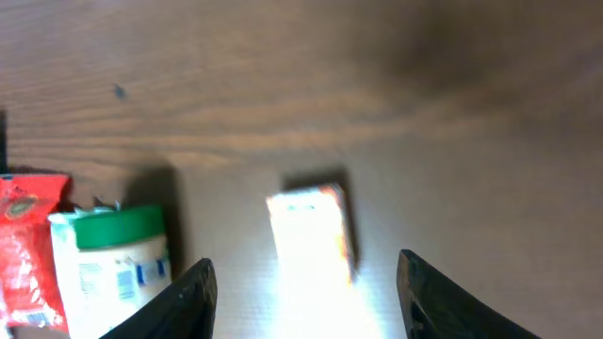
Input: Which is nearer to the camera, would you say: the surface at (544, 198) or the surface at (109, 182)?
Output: The surface at (544, 198)
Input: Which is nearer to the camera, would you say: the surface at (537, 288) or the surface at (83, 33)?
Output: The surface at (537, 288)
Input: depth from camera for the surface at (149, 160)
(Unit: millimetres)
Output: Approx. 289 mm
